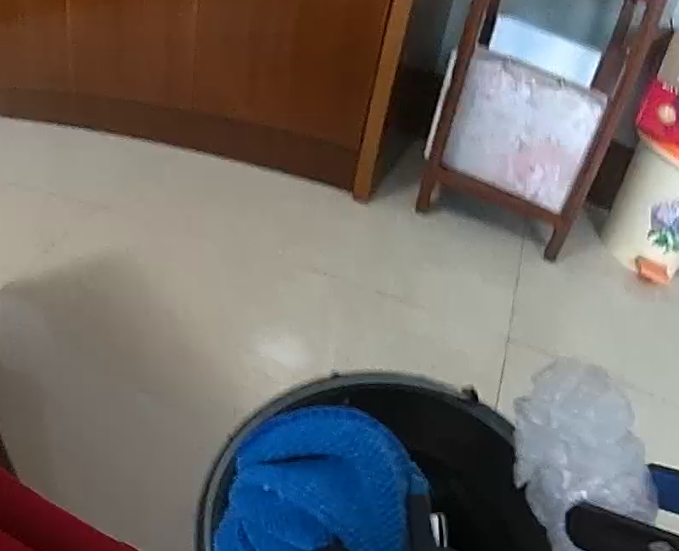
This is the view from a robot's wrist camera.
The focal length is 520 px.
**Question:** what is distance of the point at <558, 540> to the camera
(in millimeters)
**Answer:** 166mm

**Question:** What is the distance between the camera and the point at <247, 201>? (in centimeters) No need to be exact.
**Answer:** 99cm

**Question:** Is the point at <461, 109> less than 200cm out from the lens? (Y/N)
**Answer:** Y

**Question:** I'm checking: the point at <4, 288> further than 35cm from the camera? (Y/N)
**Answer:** Y

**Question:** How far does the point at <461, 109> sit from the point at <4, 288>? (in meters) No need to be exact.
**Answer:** 0.86m

